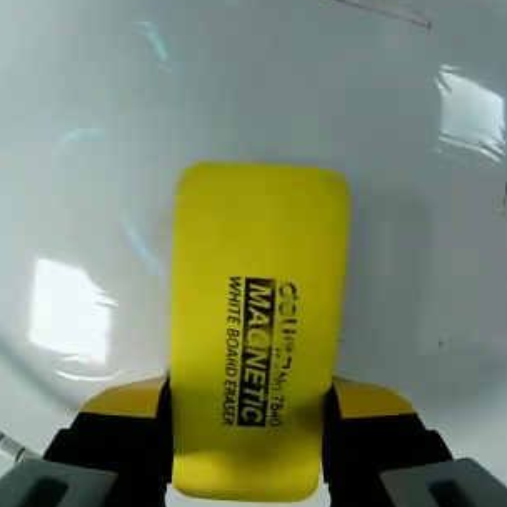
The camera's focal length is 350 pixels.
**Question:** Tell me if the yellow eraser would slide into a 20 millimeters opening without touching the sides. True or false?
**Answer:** False

